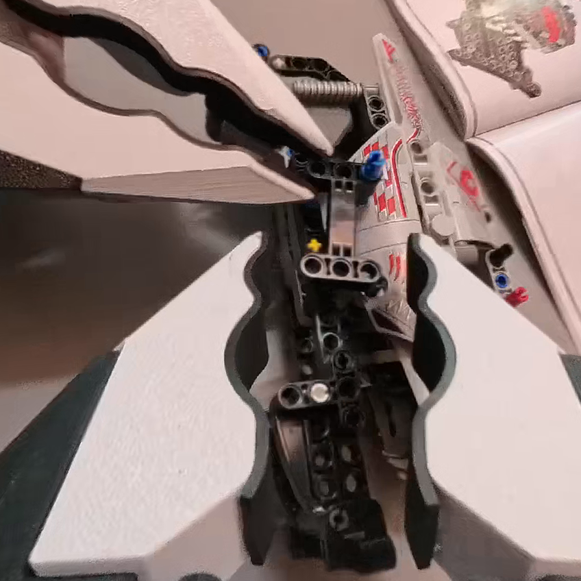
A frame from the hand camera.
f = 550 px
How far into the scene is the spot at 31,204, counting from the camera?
24.4 cm
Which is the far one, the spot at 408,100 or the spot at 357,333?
The spot at 408,100
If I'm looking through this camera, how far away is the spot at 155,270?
23.5 cm
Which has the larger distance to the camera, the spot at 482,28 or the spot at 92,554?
The spot at 482,28
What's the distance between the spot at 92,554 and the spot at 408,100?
18.9 cm
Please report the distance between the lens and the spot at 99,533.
6.7 cm
